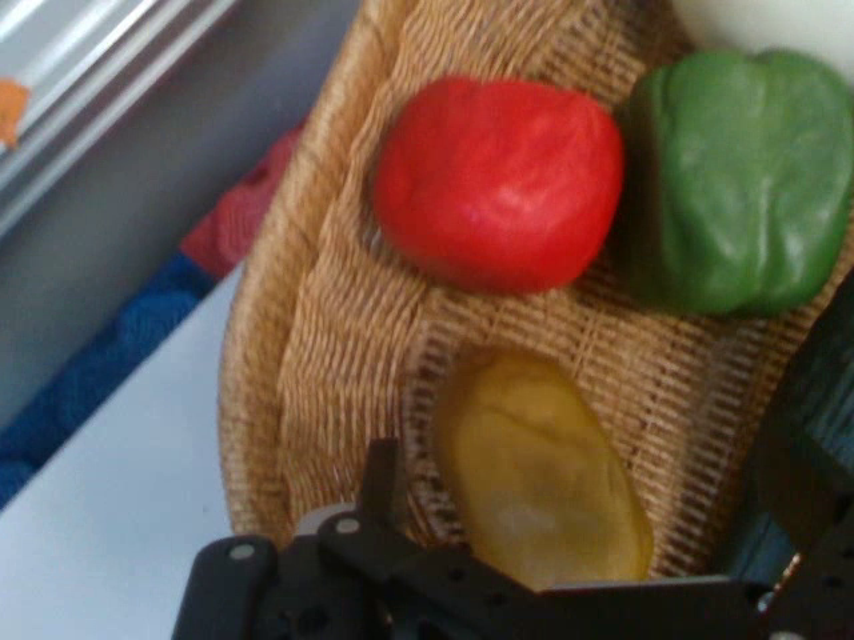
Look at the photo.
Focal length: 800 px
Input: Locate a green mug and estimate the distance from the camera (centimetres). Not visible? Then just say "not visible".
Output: not visible
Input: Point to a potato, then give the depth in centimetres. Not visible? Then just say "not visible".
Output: (542,467), 21.6 centimetres
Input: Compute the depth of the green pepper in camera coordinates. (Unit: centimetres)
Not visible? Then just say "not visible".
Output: About 23.1 centimetres
